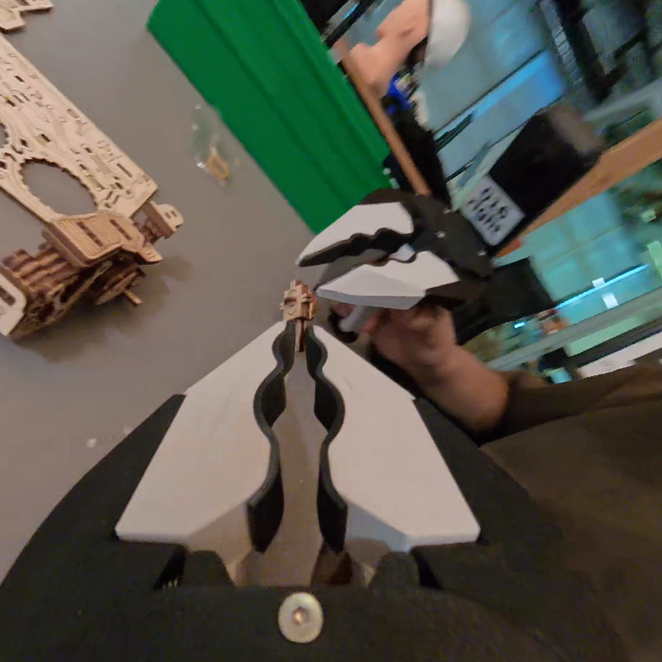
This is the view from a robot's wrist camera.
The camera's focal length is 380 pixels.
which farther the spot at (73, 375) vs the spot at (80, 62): spot at (80, 62)
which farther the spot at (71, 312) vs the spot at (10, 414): spot at (71, 312)
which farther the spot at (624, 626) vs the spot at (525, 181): spot at (525, 181)
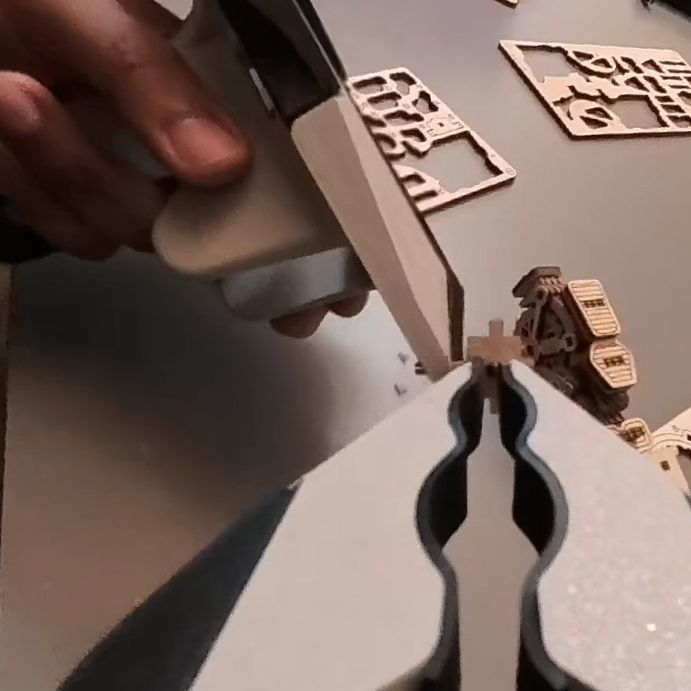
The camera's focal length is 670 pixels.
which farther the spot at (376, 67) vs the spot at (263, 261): spot at (376, 67)
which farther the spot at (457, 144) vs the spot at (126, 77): spot at (457, 144)
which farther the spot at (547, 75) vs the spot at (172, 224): spot at (547, 75)
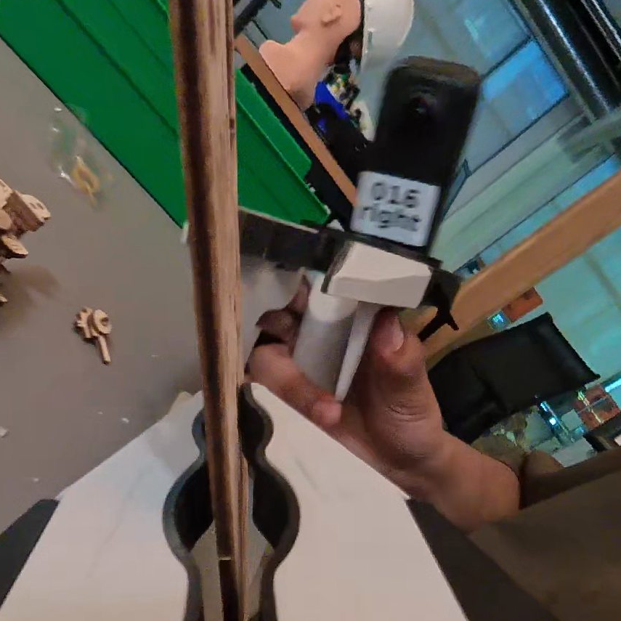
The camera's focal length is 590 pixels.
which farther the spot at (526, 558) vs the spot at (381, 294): spot at (526, 558)
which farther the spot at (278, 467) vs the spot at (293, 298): spot at (293, 298)
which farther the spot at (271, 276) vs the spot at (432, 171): spot at (432, 171)
